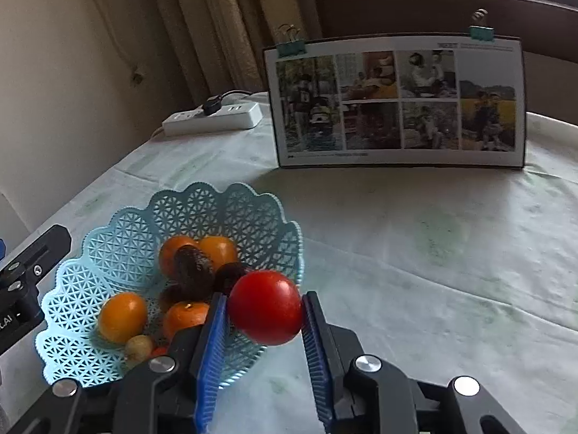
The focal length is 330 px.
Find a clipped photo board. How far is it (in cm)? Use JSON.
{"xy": [402, 98], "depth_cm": 30.4}
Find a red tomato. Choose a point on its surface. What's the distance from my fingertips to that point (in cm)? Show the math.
Where the fingertips would meet: pixel (267, 308), depth ≈ 12.9 cm
Red tomato: pixel (263, 305), depth ≈ 11.1 cm
Ahead = object depth - fingertip depth = 11.1 - 12.9 = -1.8 cm
Right of the fingertips ≈ -0.2 cm
Down from the fingertips ≈ -0.6 cm
Distance = √(ahead² + right² + down²) = √((-1.8)² + (-0.2)² + (-0.6)²) = 1.9 cm
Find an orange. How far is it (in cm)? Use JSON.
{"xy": [123, 313], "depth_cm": 22.6}
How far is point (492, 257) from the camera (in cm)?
21.4
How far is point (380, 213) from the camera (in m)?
0.287
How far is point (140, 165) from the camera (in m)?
0.507
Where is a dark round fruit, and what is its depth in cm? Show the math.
Position in the image: (224, 276)
Opposite edges: (214, 291), (242, 262)
Size in the image = √((242 - 214)² + (291 - 262)²) = 40 px
True size ≈ 2.9 cm
Distance from the camera = focal length · true size / size in the image = 330 · 2.9 / 40 = 23.9 cm
